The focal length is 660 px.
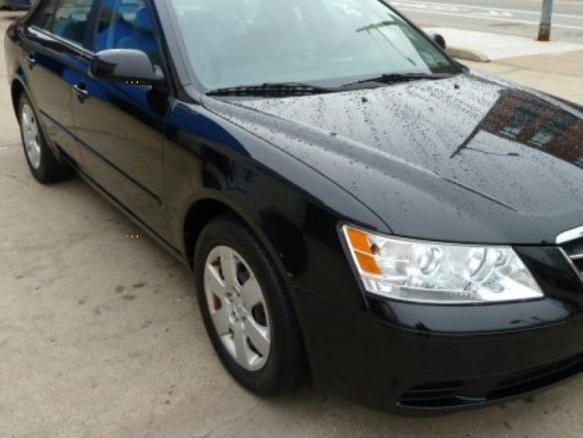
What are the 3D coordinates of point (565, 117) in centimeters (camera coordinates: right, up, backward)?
(122, 45, -285)

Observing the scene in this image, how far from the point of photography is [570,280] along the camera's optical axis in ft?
6.46

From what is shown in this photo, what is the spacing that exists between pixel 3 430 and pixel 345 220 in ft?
4.95

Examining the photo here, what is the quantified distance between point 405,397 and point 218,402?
2.81 ft

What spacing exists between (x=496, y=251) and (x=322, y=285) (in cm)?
54

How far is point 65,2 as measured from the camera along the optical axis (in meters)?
4.22

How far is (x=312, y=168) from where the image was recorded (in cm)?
217

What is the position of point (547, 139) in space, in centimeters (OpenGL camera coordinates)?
(101, 31, -253)

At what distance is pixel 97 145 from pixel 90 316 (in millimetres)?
944

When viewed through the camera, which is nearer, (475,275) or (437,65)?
(475,275)

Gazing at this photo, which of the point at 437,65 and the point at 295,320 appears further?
the point at 437,65

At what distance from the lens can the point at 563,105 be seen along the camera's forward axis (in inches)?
121

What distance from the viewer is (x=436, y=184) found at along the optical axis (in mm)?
2091

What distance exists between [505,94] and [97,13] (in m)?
2.24

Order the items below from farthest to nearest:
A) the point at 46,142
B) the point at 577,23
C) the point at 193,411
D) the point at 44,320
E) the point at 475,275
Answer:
the point at 577,23
the point at 46,142
the point at 44,320
the point at 193,411
the point at 475,275

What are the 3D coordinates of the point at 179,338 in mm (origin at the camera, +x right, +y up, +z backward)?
(-495, -530, -2993)

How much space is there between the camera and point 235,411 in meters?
2.54

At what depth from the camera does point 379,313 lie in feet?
6.34

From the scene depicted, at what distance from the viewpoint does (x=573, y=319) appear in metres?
1.98

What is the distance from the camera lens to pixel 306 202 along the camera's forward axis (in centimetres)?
209

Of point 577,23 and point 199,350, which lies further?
point 577,23

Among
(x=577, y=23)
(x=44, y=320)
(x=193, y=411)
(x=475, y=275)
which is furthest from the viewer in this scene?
(x=577, y=23)

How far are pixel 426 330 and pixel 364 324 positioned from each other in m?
0.19
